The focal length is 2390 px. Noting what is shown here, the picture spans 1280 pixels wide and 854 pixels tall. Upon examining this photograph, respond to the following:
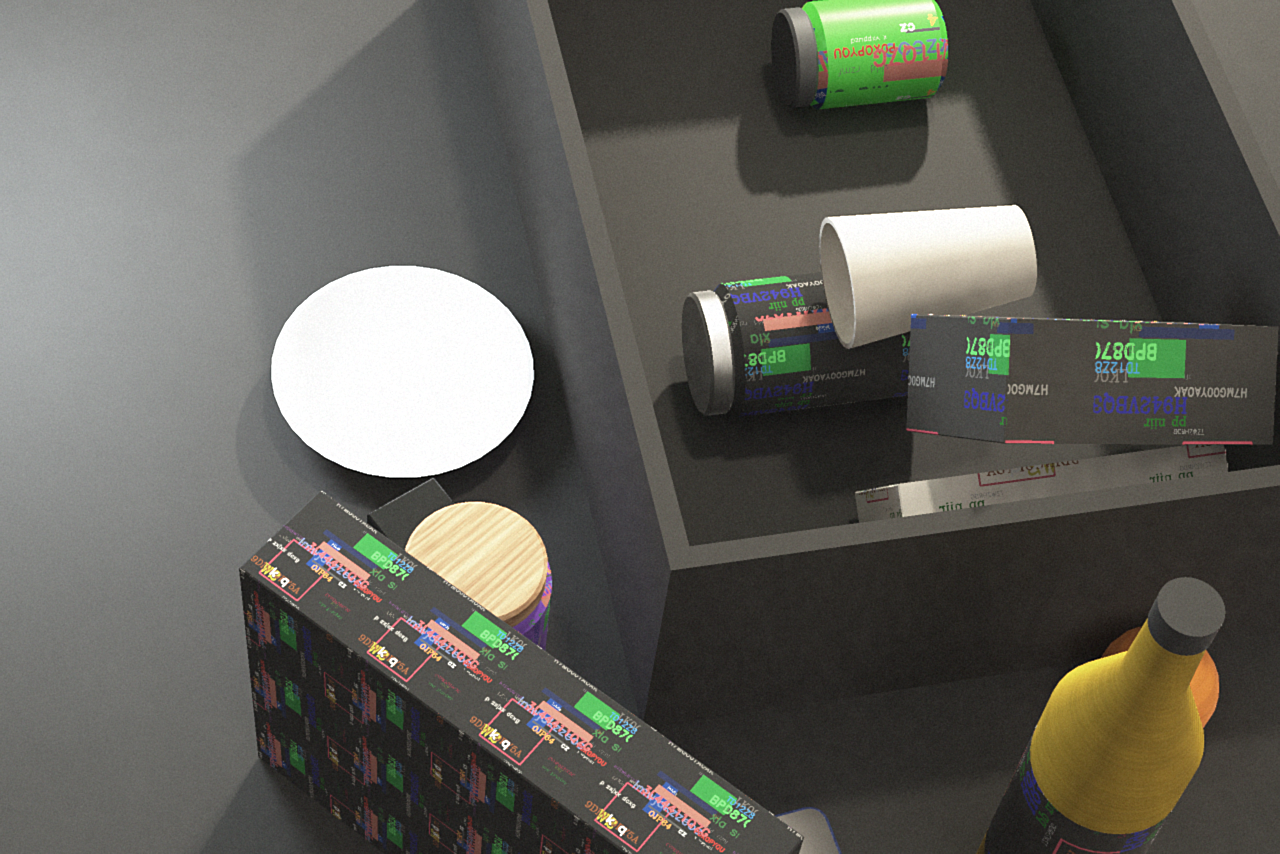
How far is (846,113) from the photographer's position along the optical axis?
159.6cm

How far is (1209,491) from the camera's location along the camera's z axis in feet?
4.071

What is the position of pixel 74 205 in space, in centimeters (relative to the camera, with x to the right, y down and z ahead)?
(-35.5, -13.9, 150.1)

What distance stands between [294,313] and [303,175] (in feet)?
0.433

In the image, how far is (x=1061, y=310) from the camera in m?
1.516

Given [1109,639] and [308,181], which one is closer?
[1109,639]

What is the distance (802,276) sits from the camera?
1.422 m

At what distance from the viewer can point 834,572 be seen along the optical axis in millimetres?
1223

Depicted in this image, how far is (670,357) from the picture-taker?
1.469 m

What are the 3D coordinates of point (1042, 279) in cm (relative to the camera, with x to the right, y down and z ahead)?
(25.8, -9.4, 152.9)

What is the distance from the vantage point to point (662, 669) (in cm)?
127.2

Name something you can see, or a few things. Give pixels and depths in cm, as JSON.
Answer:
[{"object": "bottle", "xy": [1114, 740], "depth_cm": 110.2}, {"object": "plate", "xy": [402, 371], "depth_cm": 144.5}]

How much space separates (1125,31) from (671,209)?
1.016 feet

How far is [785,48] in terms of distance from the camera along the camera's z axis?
1564 millimetres

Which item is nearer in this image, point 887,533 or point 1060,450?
point 887,533

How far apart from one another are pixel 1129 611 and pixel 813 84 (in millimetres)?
423

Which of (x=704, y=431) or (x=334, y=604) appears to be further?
(x=704, y=431)

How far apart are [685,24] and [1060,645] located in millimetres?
529
